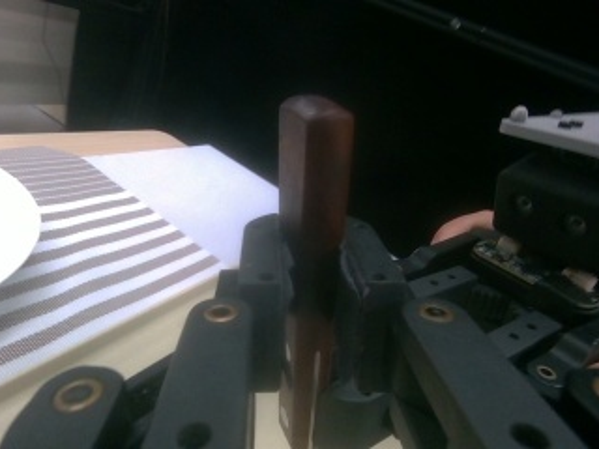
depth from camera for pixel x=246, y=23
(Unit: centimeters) 107.2 cm
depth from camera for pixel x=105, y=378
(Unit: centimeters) 5.7 cm
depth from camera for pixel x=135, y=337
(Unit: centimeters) 25.8 cm
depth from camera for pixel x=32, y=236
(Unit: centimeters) 25.1 cm
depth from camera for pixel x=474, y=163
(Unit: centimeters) 91.0 cm
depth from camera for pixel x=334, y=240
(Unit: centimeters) 9.0 cm
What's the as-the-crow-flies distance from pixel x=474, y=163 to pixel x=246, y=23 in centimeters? 67.8 cm
